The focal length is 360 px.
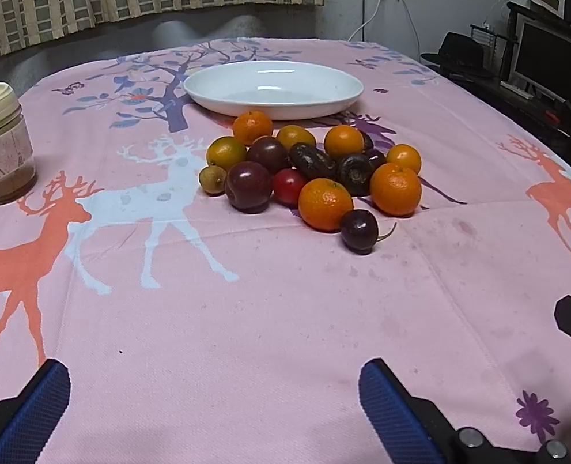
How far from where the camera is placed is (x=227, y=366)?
0.179m

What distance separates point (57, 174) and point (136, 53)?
101.1 centimetres

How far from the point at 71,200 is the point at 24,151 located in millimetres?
88

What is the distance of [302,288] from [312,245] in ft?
0.135

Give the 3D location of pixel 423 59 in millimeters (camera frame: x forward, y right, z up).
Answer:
(1410, 663, 788)

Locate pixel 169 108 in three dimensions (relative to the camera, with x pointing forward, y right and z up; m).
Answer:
(0.462, -0.157, 0.178)

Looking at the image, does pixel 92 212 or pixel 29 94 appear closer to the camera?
pixel 92 212

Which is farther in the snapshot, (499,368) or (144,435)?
(499,368)

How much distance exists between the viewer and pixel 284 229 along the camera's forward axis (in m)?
0.270

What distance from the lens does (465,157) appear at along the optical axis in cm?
39.8

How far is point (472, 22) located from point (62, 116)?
5.708 feet

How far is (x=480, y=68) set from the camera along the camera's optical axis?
3.901 feet

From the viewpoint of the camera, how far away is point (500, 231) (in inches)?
11.38

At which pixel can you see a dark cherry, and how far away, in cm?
[358, 230], 24.4 cm

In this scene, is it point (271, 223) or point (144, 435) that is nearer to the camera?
point (144, 435)

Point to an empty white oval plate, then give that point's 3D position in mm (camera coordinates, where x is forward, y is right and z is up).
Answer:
(273, 89), at (533, -11, 226)

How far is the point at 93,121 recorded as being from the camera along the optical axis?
0.435 metres

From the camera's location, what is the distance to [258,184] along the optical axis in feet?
0.914

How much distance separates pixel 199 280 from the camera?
0.226 meters
